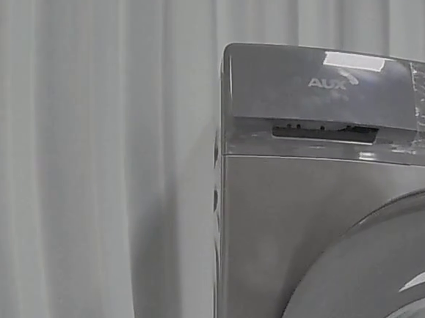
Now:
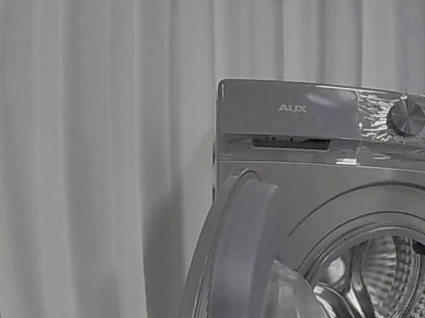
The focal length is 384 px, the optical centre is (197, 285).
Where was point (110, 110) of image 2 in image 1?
[92, 98]
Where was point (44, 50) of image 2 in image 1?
[15, 30]
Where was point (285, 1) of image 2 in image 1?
out of view
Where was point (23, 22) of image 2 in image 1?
out of view
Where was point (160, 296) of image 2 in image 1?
out of view
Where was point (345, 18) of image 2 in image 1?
out of view
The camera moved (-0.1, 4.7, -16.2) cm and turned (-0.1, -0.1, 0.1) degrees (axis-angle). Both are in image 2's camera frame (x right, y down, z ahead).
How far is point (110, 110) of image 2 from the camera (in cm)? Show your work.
In image 1: (92, 98)
Lens distortion: too large to triangulate
Depth ≈ 92.7 cm
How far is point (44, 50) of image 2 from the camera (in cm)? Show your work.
In image 1: (15, 30)
Lens distortion: too large to triangulate
Depth ≈ 87.0 cm
